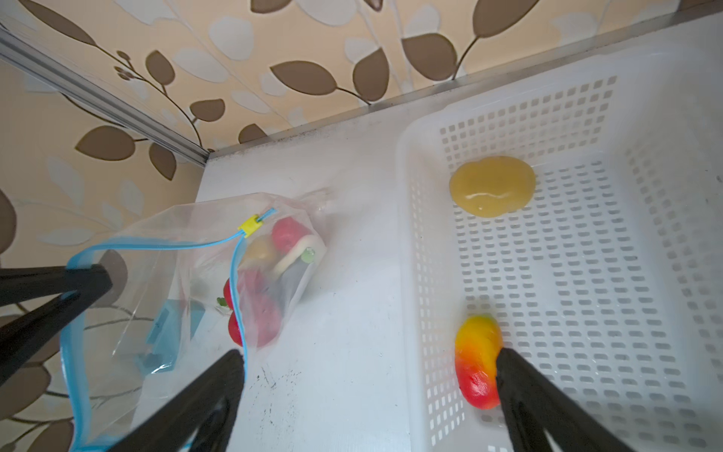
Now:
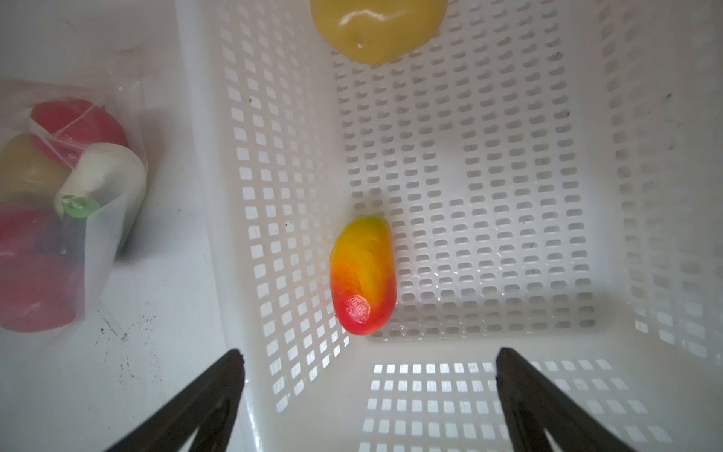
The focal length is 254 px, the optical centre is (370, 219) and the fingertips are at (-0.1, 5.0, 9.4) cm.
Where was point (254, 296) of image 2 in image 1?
[422, 353]
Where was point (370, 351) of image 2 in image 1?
[481, 431]
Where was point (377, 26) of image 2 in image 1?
[492, 200]
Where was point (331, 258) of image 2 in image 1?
[456, 341]
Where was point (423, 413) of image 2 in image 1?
out of view
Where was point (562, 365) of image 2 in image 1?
out of view
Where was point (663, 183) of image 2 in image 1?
out of view
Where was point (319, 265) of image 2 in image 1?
[447, 345]
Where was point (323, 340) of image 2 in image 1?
[451, 406]
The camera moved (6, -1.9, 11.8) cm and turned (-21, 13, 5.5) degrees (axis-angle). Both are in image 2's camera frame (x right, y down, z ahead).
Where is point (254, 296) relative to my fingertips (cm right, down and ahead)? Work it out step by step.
In image 1: (422, 353)
Lens distortion: small
With the camera's turn undone = (422, 353) rotated by (21, -13, -5.5) degrees = (368, 245)
Parallax in x = 368 - 254 = 114 px
Pixels from centre = 368 - 370 = -2 px
Depth = (focal length * move right - pixels from centre * move ahead) / parallax = (254 * 6 - (-2) * 11.8) / 114 = (1524 - (-23.6)) / 114 = 1547.6 / 114 = 13.6 cm
Right of the camera ≈ -6.2 cm
Down from the camera ≈ 3.9 cm
From the fingertips = (right, down, depth) - fingertips = (-6.2, 3.9, 13.6) - (-0.1, 5.0, 9.4) = (-6.1, -1.1, 4.2) cm
Between the fingers? no
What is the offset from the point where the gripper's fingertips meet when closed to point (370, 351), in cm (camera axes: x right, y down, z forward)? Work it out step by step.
In image 1: (481, 431)
Lens distortion: small, but non-square pixels can throw off triangulation
Depth ≈ 21.7 cm
Right of the camera ≈ 0.0 cm
Down from the camera ≈ 10.6 cm
From the fingertips = (right, down, depth) - fingertips = (0.0, 10.6, 21.7) - (-0.1, 5.0, 9.4) = (0.1, 5.6, 12.3) cm
Between the fingers? no
